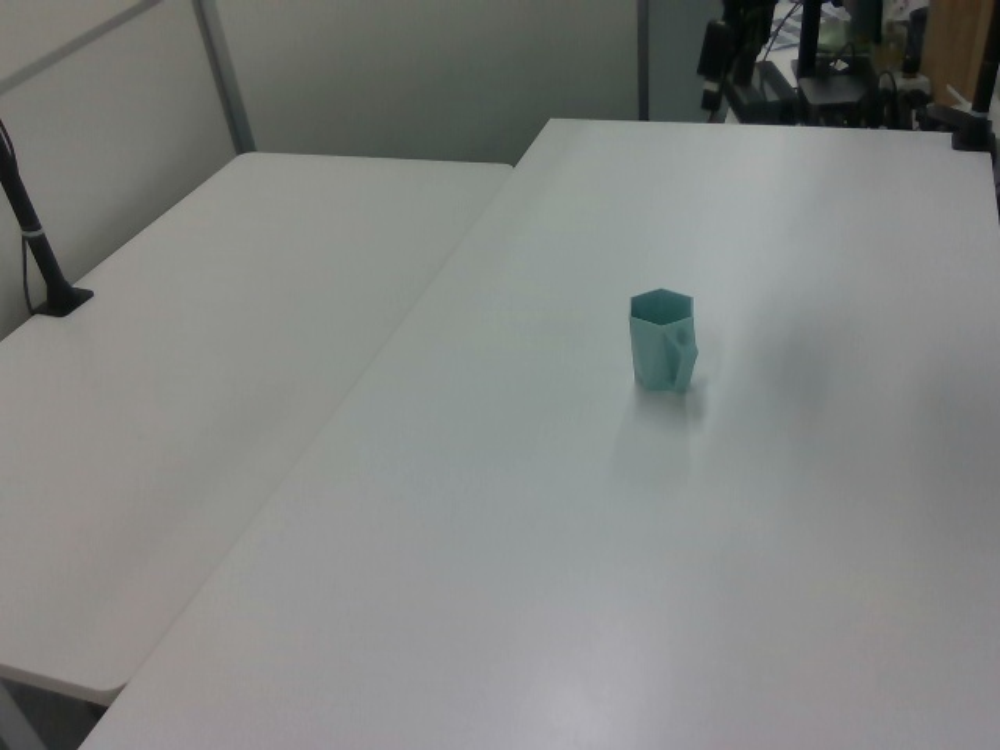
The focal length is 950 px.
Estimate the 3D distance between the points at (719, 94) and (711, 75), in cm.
3.7
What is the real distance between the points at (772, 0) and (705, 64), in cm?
9.4
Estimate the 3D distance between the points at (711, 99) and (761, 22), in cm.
10.1
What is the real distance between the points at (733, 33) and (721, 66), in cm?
4.0
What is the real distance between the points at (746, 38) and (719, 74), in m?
0.054
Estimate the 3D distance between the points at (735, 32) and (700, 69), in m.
0.053
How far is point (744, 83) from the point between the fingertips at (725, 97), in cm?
4.4
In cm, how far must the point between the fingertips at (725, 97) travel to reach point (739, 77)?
4.5
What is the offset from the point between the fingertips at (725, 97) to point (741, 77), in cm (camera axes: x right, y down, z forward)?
2.4, -3.1, 2.3
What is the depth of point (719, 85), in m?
1.072
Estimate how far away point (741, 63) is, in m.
1.141
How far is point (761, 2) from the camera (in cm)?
102.3
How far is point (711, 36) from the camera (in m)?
1.029
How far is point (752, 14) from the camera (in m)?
1.061
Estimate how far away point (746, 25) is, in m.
1.053
